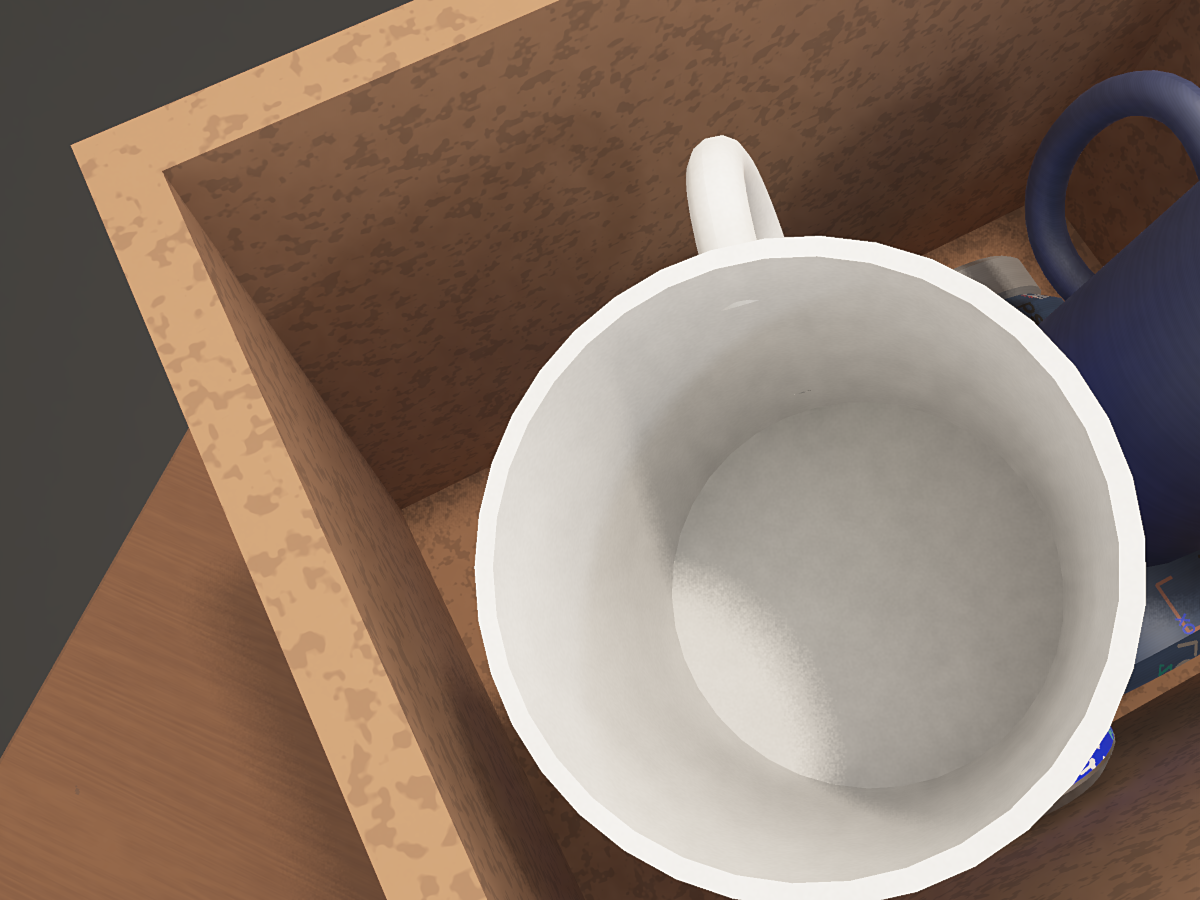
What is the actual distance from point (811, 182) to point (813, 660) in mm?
142

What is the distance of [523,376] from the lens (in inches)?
13.37

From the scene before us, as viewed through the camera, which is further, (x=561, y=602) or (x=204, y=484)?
(x=204, y=484)

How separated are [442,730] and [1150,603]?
0.648 feet

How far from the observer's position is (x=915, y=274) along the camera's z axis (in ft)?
0.499

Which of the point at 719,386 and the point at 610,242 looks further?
the point at 610,242

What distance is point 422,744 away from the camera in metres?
0.161

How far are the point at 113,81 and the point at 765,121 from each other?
1.286m

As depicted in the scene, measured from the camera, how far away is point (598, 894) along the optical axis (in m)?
0.352

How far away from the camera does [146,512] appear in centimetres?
39.7

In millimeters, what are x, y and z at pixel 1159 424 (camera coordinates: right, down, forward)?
(121, -5, 238)

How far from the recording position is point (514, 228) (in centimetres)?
25.9

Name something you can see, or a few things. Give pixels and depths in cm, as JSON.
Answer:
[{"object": "mug", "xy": [1133, 306], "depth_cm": 23.8}]

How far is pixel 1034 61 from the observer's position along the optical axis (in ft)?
1.035

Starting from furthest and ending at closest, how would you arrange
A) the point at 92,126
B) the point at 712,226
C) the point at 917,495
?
the point at 92,126 → the point at 917,495 → the point at 712,226

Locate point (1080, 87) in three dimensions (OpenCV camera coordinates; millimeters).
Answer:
(152, -115, 349)

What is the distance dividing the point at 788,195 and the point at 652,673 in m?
0.154

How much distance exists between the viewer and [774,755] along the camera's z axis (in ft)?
0.810
